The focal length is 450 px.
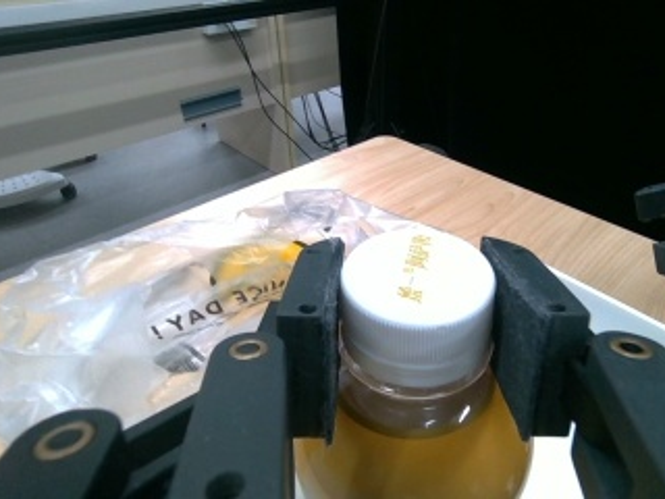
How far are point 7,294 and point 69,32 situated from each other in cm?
82.4

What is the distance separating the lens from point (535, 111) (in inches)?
51.73

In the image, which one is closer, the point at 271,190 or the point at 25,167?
the point at 271,190

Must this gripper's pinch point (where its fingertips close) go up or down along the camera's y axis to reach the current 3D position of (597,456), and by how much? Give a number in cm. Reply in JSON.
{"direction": "down", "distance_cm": 2.2}

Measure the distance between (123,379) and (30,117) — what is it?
124.6cm

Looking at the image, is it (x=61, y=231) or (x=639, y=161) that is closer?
(x=639, y=161)

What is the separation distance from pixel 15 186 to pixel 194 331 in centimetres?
165.5

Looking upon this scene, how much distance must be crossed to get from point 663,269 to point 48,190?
1914 mm

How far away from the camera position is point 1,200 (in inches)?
64.11

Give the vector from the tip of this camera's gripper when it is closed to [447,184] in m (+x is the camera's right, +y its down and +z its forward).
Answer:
(0.133, -0.093, 0.465)

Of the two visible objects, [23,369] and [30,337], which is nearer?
[23,369]

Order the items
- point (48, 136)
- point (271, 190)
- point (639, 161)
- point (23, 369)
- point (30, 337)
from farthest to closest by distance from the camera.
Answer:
point (48, 136), point (639, 161), point (271, 190), point (30, 337), point (23, 369)

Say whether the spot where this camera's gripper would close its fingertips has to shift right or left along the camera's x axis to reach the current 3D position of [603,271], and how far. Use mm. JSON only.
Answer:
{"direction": "right", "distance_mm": 250}

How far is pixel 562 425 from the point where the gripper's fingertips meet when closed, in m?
0.05

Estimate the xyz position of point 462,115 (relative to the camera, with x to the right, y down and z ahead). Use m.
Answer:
(0.454, -0.468, 1.542)

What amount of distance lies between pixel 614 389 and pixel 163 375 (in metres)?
0.33

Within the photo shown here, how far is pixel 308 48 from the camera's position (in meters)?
1.65

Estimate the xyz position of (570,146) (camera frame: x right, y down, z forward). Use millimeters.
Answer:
(696, -301, 1267)

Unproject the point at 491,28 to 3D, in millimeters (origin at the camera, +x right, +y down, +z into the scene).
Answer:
(481, -670, 1326)

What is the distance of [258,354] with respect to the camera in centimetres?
6.7

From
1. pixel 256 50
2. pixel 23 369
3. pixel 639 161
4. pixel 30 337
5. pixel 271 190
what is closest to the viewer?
pixel 23 369

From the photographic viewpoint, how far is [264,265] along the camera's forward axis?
0.39m

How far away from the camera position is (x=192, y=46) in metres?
1.40

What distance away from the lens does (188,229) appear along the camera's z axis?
37.0 centimetres

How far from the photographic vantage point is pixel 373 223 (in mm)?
378

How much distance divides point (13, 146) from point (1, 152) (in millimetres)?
32

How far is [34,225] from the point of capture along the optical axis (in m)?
1.66
